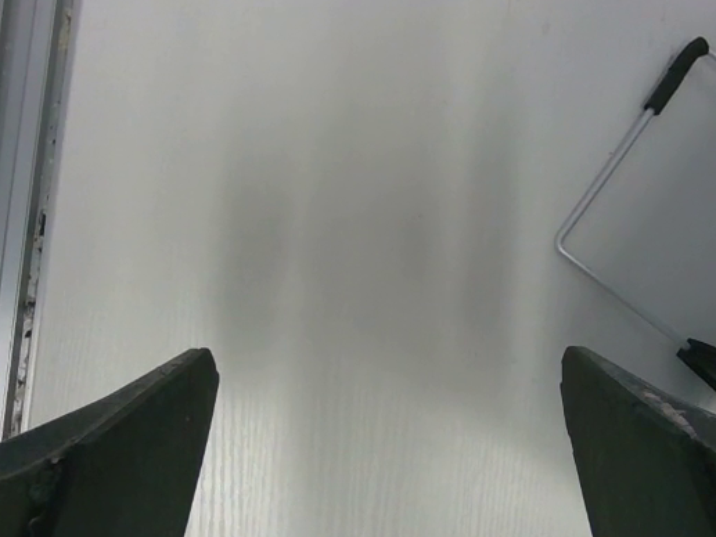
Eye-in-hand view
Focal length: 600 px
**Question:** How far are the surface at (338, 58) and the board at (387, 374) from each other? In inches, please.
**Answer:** From the surface at (338, 58) to the board at (387, 374) it is 6.7 in.

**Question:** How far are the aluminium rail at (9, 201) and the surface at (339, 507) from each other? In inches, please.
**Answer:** From the aluminium rail at (9, 201) to the surface at (339, 507) it is 8.9 in.

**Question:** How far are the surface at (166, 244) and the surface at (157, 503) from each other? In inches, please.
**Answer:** From the surface at (166, 244) to the surface at (157, 503) it is 8.2 in.

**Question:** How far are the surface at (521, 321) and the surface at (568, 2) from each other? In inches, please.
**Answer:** From the surface at (521, 321) to the surface at (568, 2) it is 7.3 in.

